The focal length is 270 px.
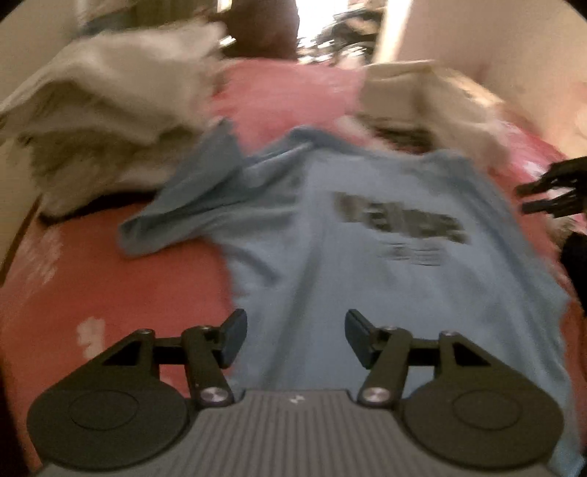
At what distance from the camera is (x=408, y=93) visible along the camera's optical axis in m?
0.424

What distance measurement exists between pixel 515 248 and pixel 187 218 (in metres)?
0.390

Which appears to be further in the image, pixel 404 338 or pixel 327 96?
pixel 327 96

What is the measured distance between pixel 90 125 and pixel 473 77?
2.025 metres

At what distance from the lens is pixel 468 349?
77mm

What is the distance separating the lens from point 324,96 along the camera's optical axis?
0.506m

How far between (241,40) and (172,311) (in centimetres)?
113.5

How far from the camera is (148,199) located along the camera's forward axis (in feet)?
0.825

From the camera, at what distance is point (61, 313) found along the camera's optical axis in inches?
6.22

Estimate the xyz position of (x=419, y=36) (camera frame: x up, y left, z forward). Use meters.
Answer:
(1.349, -0.769, 1.173)

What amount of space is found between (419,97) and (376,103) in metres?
0.091

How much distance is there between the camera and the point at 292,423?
5.1 cm

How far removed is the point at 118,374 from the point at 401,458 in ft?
0.243

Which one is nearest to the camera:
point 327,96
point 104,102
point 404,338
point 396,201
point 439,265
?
point 404,338

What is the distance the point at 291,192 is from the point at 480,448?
264 mm

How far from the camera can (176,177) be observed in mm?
241

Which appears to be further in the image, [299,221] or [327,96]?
[327,96]

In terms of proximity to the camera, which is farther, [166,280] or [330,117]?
[330,117]

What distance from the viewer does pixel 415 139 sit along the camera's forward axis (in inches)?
17.08

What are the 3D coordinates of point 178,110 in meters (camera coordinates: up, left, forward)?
(0.131, 0.107, 0.212)

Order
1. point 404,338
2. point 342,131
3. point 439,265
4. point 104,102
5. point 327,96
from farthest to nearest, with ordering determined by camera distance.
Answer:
point 327,96, point 342,131, point 439,265, point 104,102, point 404,338

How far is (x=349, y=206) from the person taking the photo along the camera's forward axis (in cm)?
27.6

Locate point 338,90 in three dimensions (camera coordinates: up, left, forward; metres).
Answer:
(0.376, -0.100, 0.549)
